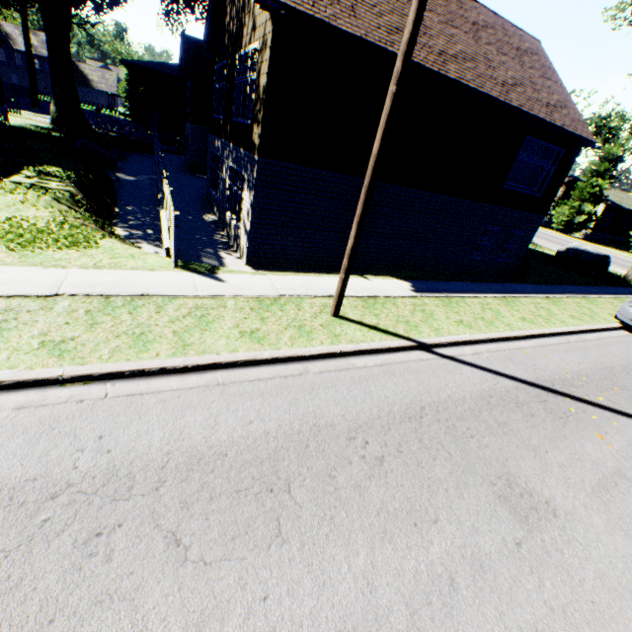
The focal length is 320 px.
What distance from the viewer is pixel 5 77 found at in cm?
6456

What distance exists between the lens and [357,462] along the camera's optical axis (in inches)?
150

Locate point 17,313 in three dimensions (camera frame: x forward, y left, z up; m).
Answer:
(4.68, 4.42, 0.04)

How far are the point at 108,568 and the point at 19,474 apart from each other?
1304 millimetres

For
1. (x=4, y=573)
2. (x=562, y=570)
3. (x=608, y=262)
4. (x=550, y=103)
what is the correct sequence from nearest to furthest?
(x=4, y=573)
(x=562, y=570)
(x=550, y=103)
(x=608, y=262)

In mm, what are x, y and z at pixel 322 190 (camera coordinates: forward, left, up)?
(10797, -219, 4302)

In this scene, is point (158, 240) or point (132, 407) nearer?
point (132, 407)

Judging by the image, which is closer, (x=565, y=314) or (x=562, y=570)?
(x=562, y=570)

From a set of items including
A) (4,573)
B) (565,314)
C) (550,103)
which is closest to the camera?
(4,573)

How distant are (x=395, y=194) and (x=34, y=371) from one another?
1172 centimetres

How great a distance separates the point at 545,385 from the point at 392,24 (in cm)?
1133

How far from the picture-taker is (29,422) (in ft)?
11.1

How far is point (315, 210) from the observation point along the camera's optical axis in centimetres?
1108

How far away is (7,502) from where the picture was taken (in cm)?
271

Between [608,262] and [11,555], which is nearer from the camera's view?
[11,555]

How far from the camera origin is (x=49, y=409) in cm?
356

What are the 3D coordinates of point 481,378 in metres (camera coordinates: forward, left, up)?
(6.06, -3.17, -1.20)

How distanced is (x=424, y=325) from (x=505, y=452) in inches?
132

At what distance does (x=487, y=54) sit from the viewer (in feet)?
41.3

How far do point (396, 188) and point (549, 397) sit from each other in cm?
882

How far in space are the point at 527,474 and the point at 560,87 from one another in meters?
19.6

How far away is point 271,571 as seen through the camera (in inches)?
105

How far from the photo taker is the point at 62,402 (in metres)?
3.68
